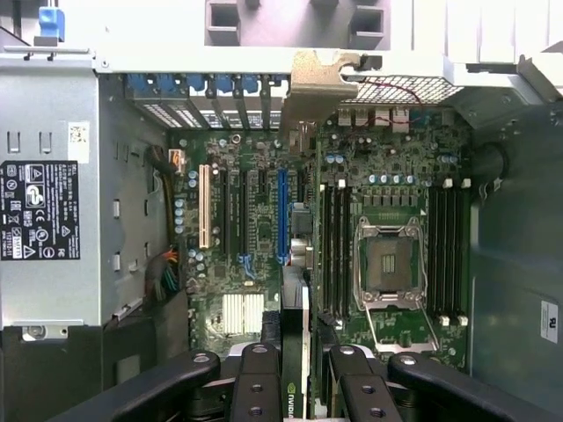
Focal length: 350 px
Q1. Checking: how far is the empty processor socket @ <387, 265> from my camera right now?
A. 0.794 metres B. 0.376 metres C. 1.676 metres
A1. B

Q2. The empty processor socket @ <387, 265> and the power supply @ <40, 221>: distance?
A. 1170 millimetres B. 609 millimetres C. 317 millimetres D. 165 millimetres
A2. C

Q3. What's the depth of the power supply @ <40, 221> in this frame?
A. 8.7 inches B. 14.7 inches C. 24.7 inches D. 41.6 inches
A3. A

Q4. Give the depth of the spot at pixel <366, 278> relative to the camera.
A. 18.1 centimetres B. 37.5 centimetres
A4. B

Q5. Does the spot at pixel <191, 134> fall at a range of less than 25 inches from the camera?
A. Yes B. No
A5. A

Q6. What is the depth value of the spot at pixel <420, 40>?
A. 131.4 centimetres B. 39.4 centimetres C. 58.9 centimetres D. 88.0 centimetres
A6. B

